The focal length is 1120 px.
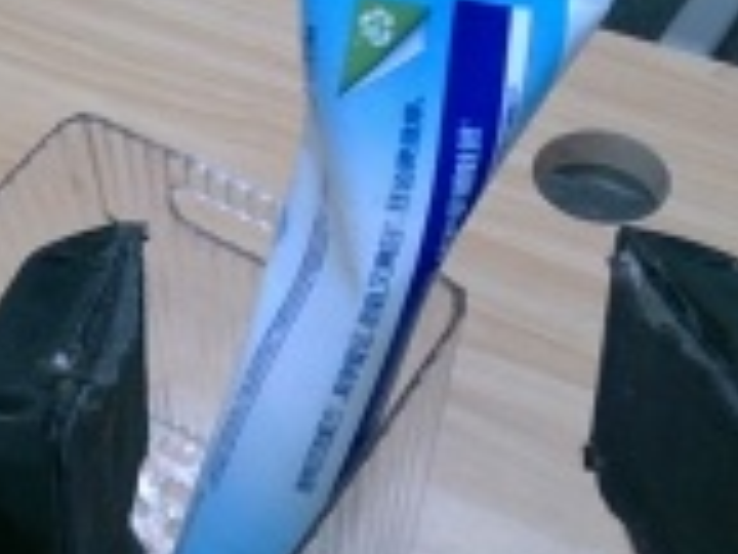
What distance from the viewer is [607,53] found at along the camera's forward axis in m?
0.468

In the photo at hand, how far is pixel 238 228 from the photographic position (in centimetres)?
26.0

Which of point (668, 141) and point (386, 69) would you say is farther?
point (668, 141)

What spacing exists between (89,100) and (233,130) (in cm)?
6.3

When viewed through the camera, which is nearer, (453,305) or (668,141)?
(453,305)

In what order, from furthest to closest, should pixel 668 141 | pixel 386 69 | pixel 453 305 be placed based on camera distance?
pixel 668 141, pixel 453 305, pixel 386 69

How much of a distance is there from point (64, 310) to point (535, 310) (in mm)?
301

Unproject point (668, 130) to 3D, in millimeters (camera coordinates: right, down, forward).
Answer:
(114, -56, 437)

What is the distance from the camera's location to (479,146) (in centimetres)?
18.8

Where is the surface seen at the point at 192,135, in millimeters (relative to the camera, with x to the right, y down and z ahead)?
(-70, -55, 433)

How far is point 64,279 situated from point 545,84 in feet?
0.389

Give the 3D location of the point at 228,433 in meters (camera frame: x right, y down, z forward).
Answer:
(-0.029, 0.032, 0.229)

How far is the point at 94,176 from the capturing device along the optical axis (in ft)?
0.902

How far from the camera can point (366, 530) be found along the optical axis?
23.4 centimetres

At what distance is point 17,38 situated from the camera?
47.4 cm

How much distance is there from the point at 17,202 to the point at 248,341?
73 mm

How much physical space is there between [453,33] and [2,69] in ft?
1.075

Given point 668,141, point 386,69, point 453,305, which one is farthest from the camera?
point 668,141

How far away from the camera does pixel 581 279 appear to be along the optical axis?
387 mm

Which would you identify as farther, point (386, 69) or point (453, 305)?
point (453, 305)

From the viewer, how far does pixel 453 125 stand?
18.6 centimetres

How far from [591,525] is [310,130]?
0.173 meters

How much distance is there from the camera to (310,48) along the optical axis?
0.595ft
